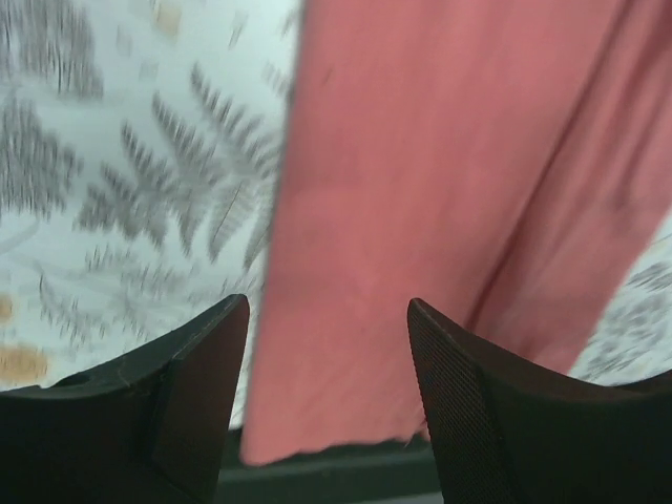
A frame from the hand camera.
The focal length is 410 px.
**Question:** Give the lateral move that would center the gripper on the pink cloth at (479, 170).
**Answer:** right: 8.1 centimetres

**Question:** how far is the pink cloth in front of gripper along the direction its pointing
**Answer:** ~9.3 centimetres

